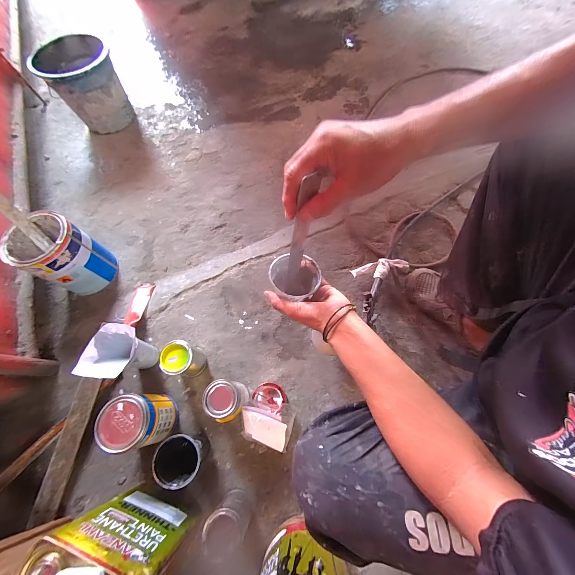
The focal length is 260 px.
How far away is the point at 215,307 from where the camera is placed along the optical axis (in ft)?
2.396

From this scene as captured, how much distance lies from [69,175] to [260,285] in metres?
0.934

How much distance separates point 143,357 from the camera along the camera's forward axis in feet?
1.994

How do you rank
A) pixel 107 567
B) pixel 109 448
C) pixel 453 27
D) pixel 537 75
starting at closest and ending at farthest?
pixel 537 75 → pixel 107 567 → pixel 109 448 → pixel 453 27

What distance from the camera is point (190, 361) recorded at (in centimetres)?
58.0

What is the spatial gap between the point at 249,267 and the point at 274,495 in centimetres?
56.3

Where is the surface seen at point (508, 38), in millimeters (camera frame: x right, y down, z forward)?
(1010, -1140, 1182)

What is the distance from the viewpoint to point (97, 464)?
0.590 metres

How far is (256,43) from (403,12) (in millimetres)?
794

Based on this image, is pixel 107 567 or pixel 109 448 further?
pixel 109 448

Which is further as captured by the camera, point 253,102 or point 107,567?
point 253,102

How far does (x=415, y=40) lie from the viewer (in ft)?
3.975

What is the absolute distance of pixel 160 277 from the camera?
32.42 inches

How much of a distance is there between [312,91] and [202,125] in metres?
0.505

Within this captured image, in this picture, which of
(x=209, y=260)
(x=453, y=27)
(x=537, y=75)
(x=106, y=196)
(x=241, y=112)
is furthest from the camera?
(x=453, y=27)

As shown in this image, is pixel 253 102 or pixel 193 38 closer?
pixel 253 102

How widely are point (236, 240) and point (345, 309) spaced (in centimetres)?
56.9

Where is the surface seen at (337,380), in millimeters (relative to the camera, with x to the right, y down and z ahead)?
(126, 235, 648)

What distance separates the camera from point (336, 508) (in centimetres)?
28.5

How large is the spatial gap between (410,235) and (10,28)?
80.63 inches

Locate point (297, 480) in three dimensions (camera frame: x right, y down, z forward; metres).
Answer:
(0.012, 0.238, 0.317)

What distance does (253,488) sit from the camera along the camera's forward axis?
57.1cm

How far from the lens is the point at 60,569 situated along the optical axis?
33.1 cm
